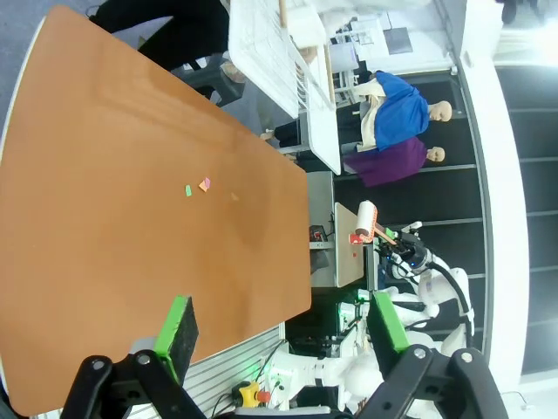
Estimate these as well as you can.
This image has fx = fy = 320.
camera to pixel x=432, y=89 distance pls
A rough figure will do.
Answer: 147 in.
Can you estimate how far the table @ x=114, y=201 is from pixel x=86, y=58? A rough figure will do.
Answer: 9 in.
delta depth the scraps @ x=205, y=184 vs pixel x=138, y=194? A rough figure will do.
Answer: 7 in.
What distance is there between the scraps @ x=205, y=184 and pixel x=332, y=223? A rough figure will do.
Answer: 67 in.
